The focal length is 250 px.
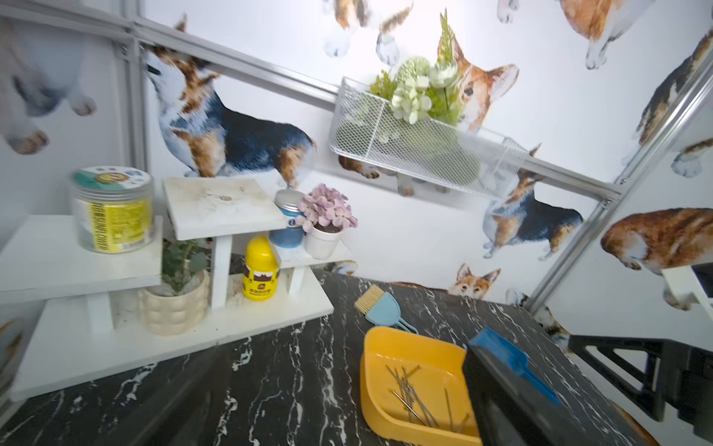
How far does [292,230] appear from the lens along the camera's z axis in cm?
44.0

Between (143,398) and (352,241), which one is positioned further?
(352,241)

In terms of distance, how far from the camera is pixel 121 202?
1.014 feet

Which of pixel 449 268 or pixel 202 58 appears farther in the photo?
pixel 449 268

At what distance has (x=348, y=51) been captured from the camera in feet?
1.665

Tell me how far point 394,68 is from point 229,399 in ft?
2.096

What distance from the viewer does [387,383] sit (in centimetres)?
46.2

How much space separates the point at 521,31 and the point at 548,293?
2.561 ft

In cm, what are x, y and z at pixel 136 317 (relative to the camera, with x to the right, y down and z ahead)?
(-35.2, 15.6, 41.3)

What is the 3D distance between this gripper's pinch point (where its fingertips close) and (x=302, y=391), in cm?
39.2

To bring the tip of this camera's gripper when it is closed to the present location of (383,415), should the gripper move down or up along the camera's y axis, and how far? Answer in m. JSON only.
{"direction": "down", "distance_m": 0.213}

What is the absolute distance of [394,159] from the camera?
49.2 cm

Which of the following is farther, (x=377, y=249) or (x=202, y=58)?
(x=377, y=249)

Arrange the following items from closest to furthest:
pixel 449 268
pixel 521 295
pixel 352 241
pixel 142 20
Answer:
pixel 142 20
pixel 352 241
pixel 449 268
pixel 521 295

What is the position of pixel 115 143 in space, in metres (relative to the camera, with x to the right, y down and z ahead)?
(-0.454, -0.136, 0.485)

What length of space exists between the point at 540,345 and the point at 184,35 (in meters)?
1.080

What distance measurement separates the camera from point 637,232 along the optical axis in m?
0.706

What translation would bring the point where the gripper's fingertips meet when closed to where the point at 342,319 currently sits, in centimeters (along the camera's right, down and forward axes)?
(-1.4, 16.5, 47.0)

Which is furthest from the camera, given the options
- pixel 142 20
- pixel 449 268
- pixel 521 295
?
pixel 521 295

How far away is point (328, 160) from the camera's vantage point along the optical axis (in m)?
0.605

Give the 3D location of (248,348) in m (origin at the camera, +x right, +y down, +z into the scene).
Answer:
(-0.179, 0.218, 0.446)

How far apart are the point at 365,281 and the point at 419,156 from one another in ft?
1.196

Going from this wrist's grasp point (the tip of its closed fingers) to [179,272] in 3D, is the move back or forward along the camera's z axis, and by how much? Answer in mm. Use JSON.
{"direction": "forward", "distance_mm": 300}

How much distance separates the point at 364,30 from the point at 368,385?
1.981 feet

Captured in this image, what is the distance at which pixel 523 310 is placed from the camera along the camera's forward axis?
2.727ft

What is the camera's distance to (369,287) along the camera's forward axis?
2.261 feet

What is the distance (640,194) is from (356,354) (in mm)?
912
